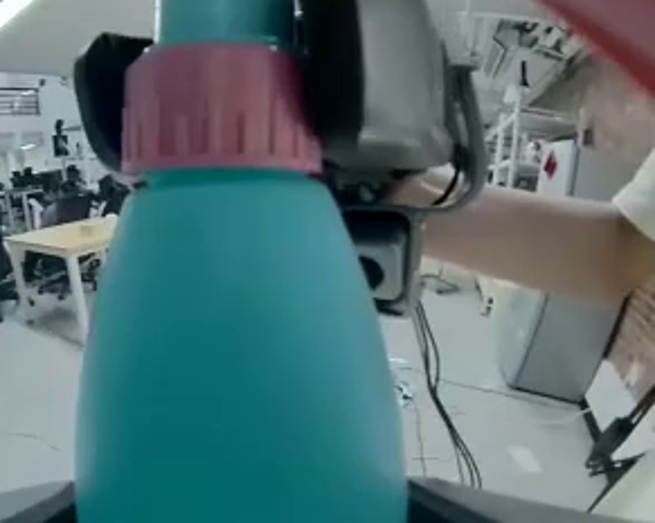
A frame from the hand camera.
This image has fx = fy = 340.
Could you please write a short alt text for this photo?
A teal bottle with a pink collar stands close to the camera in a bright indoor workspace.

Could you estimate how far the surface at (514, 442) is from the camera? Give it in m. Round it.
1.7 m.

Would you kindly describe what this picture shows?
A close-up teal container with a ridged pink ring fills the foreground, with a person's arm, some grey equipment, cables and a pale room with a wooden table behind it.

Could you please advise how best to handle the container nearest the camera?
Grip its body gently and keep it upright.

